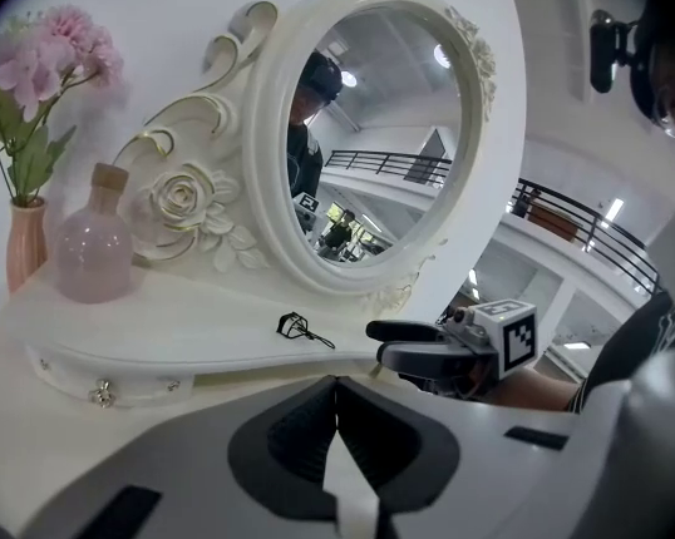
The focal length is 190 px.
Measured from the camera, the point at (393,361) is 177 millimetres away.
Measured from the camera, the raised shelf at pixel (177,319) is 146 millimetres away.
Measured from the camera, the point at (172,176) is 139 millimetres away.
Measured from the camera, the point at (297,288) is 316 millimetres away.
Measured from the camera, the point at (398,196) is 3787 millimetres away.
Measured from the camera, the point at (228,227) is 210 millimetres away.
